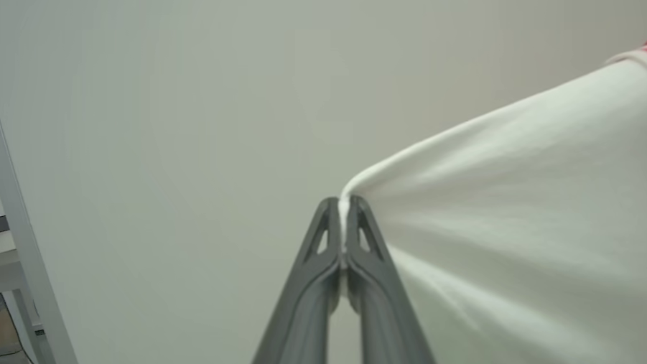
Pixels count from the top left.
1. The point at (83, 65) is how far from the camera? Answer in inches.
Approximately 13.3 inches.
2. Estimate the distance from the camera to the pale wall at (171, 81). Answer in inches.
13.5 inches.
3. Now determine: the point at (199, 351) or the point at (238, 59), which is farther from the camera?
That would be the point at (199, 351).
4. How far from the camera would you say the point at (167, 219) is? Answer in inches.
14.7 inches from the camera.
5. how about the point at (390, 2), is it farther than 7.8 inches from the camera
yes
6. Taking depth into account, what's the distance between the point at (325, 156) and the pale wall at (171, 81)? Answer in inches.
About 6.6 inches.
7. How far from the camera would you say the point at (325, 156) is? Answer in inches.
Roughly 13.9 inches from the viewpoint.
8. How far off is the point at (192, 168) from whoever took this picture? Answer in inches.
It's roughly 14.2 inches from the lens.
